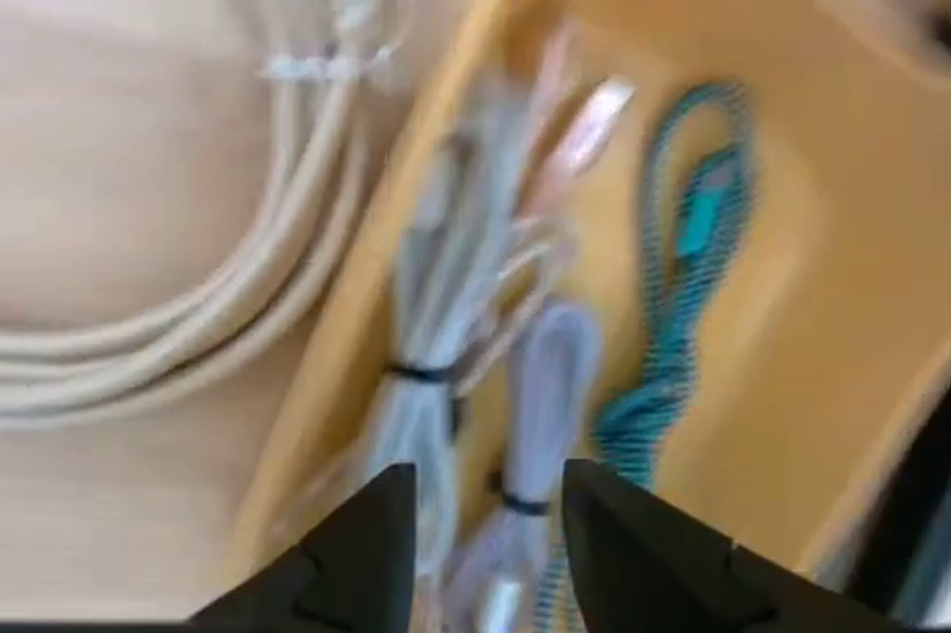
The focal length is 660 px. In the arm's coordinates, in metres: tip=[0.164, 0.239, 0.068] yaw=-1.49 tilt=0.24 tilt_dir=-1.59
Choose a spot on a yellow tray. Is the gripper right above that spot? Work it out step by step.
Yellow tray: at (831, 267)
Where the gripper would land: (413, 367)
Gap right in the picture ≈ 0.113 m
Gap up in the picture ≈ 0.019 m
Picture right, in the arm's axes = (cos(yaw), sin(yaw)) = (cos(-1.49), sin(-1.49)) = (0.081, -0.997)
Picture up, in the arm's axes = (-sin(yaw), cos(yaw)) = (0.997, 0.081)
Move = gap right · picture right + gap up · picture up = 0.113 · (0.081, -0.997) + 0.019 · (0.997, 0.081) = (0.028, -0.111) m
Goal = tip + move = (0.164, 0.239) + (0.028, -0.111) = (0.192, 0.128) m
Distance to move = √(0.028² + (-0.111)²) = 0.114 m
Lined up (within 0.02 m)? 0.114 ≥ 0.02, so no
